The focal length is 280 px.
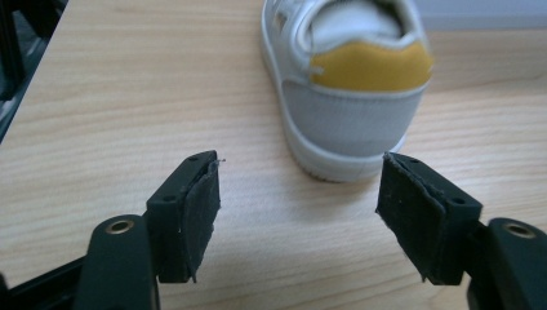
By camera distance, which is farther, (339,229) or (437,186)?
(339,229)

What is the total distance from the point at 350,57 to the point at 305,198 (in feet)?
0.234

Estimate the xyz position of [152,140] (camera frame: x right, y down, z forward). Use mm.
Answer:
(-67, -8, 154)

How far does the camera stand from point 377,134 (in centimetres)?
12.0

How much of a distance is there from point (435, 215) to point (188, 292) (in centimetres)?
9.7

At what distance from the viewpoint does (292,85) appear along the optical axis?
124 mm

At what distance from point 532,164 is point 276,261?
0.517ft

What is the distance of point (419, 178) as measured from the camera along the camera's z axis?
0.258 ft

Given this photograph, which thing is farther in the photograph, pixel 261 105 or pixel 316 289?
pixel 261 105

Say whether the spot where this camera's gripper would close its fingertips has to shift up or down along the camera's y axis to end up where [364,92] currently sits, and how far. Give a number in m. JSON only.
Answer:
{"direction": "up", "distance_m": 0.031}

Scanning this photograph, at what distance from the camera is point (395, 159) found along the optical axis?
0.296 ft

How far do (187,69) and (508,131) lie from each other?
20.8 centimetres

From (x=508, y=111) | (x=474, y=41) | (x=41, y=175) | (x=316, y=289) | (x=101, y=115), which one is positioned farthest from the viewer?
(x=474, y=41)

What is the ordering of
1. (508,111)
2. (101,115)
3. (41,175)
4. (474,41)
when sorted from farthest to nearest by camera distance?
1. (474,41)
2. (508,111)
3. (101,115)
4. (41,175)

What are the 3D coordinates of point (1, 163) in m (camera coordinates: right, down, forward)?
(-0.137, 0.004, 0.141)

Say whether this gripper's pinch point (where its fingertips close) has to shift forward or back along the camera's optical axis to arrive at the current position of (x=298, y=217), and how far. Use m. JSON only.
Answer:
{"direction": "forward", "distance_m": 0.022}

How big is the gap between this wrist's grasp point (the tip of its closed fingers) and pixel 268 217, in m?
0.033

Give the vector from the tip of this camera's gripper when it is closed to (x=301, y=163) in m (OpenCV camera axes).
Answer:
(0.005, -0.003, 0.031)

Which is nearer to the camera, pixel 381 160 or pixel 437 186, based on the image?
pixel 437 186

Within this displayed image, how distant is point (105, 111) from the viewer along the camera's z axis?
0.162 meters

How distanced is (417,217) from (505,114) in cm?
15.8

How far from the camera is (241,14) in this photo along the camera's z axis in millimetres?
222

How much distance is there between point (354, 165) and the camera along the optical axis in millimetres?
131

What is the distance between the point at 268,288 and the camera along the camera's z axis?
0.118 metres

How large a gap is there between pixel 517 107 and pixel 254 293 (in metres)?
0.204

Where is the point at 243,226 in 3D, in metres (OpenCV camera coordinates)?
(-0.014, 0.033, 0.131)

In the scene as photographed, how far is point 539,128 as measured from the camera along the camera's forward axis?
17.6cm
